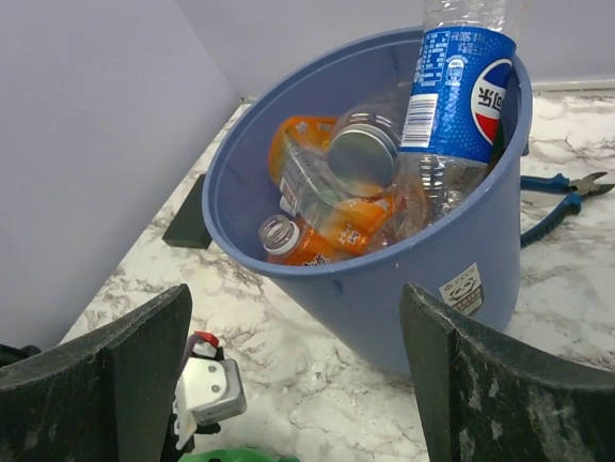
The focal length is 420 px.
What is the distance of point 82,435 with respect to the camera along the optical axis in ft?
0.257

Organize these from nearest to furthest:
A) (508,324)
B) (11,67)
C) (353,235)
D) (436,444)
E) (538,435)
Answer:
(538,435), (436,444), (353,235), (508,324), (11,67)

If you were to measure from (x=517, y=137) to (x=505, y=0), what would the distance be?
0.081 metres

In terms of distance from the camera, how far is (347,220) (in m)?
0.311

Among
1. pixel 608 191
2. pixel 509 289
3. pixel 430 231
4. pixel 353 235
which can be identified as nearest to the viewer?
pixel 430 231

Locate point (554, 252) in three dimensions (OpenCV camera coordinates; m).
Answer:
(0.279, 0.025, 0.467)

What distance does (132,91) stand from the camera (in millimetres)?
844

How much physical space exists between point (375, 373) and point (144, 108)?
0.707 metres

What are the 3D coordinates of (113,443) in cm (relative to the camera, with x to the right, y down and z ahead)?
(-4.3, 4.7, 9.0)

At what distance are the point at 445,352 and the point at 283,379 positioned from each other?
45.5 cm

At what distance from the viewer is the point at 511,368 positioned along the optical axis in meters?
0.072

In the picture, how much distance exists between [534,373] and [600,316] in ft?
1.411

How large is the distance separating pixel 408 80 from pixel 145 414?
350mm

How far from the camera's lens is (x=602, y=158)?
0.511 meters

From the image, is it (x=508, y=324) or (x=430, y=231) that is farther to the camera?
(x=508, y=324)

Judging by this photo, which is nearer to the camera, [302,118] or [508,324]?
[302,118]

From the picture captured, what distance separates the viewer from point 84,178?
2.608ft

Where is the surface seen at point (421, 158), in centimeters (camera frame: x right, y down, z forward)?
(7.1, -4.5, 26.3)

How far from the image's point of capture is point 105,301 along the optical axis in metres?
0.772

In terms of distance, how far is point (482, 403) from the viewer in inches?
3.04

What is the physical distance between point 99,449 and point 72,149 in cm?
81.2

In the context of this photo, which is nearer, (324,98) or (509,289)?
(509,289)

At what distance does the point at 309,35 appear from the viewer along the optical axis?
2.608ft
